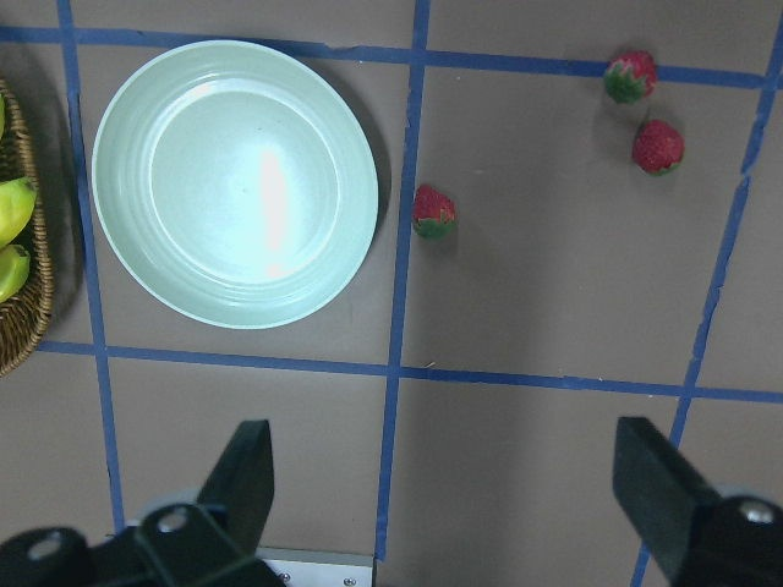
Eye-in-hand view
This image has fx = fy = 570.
Q: Is the strawberry at (629, 78) on the left or right of the gripper as seen in the photo?
(A) right
(B) left
A: (A) right
Q: Is the target, the plate at (235, 182), left or right of where the fingers are?
(A) right
(B) left
A: (B) left
Q: In the gripper's own frame, what's the up/down move from the current aim to the plate at (235, 182)?
(A) 63 mm up
(B) 63 mm down
A: (A) 63 mm up
Q: How far must the jaws travel forward to reach the level of the plate at (235, 182)?
(A) 465 mm
(B) 264 mm
(C) 85 mm
(D) 150 mm
A: (B) 264 mm
Q: how much up/down does the arm need to go, in the end effector's frame, to face the strawberry at (629, 78) straight on
(A) 128 mm down
(B) 128 mm up
A: (B) 128 mm up
